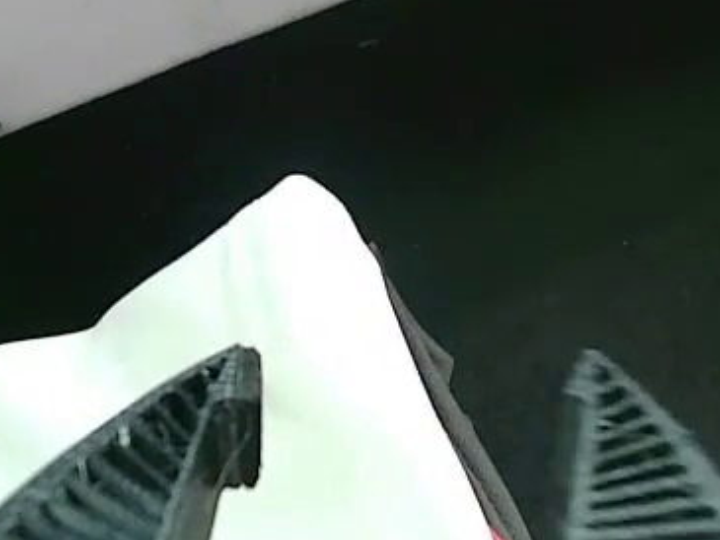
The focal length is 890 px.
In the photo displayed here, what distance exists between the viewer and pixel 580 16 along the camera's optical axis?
376mm

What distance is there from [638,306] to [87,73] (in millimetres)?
227

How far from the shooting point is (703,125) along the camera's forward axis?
34.9cm

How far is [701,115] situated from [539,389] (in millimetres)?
133

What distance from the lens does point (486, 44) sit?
37.0 centimetres

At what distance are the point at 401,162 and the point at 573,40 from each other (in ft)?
0.304

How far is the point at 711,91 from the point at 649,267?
8.5cm

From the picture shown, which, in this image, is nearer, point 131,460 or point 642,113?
point 131,460

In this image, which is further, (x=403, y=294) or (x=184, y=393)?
(x=403, y=294)

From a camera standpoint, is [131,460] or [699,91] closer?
[131,460]

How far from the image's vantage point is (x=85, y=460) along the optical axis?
103mm

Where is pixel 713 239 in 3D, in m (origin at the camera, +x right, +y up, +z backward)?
(0.126, 0.011, -0.325)

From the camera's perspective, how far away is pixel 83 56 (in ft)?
1.121

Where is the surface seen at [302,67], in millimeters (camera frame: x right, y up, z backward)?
(-24, 84, -367)

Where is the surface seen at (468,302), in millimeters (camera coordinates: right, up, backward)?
(38, -11, -315)

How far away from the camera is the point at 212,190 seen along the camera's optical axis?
13.36 inches

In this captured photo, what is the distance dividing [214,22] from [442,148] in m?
0.109

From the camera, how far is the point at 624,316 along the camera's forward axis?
0.312 metres

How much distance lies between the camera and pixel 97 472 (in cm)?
10.2

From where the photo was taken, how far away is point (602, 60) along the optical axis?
0.365 m
